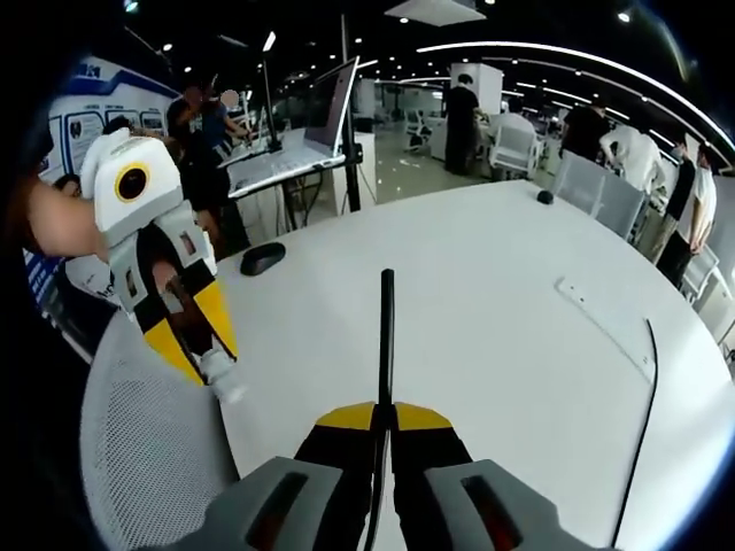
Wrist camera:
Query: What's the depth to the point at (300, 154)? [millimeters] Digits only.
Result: 545
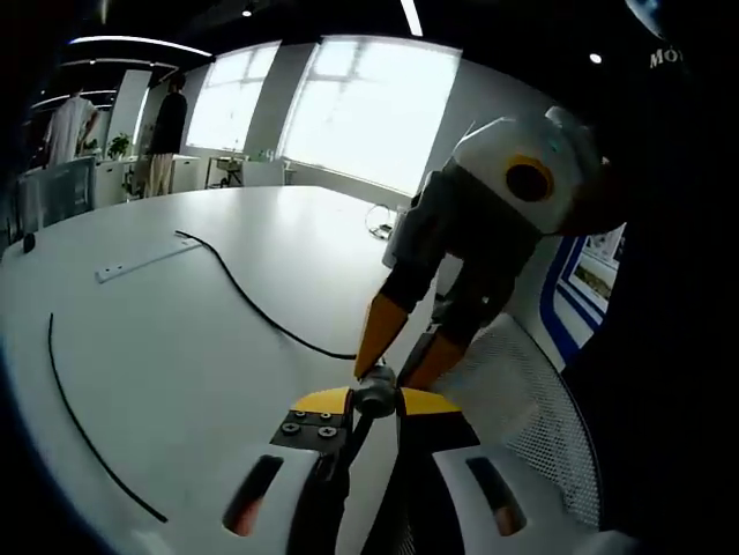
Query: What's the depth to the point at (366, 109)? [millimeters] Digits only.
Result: 2136
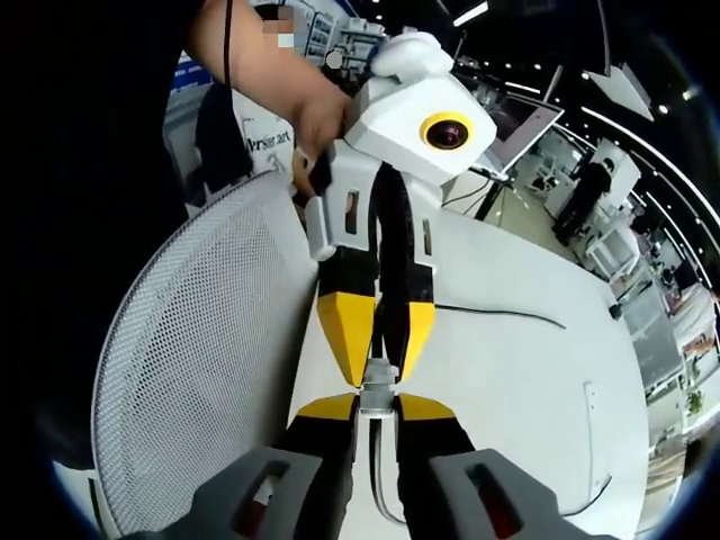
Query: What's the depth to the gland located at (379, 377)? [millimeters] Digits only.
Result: 110
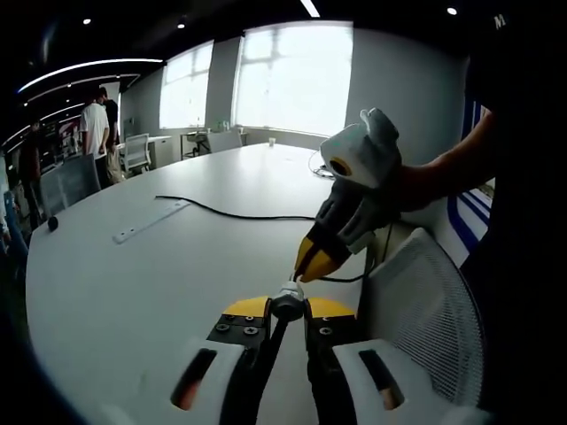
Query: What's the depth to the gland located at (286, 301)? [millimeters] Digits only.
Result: 106
